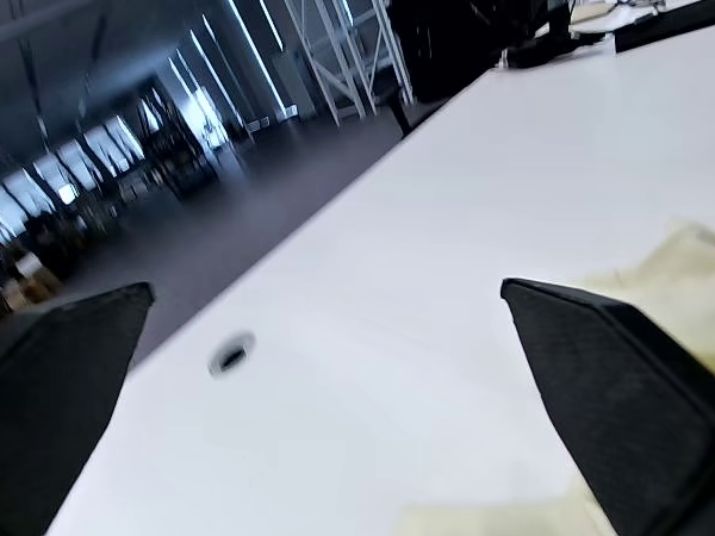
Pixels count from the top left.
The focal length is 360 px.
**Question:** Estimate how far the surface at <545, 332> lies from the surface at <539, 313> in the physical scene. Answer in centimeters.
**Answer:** Looks like 0.4 cm.

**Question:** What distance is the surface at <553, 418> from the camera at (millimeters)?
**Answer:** About 78 mm.

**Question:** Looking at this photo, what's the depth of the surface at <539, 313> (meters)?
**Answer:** Close to 0.082 m.

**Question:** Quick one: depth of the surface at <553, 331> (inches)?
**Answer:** That's 3.0 in.

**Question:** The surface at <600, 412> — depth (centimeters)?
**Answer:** 6.4 cm from the camera.

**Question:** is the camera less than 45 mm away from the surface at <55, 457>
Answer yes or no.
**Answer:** no

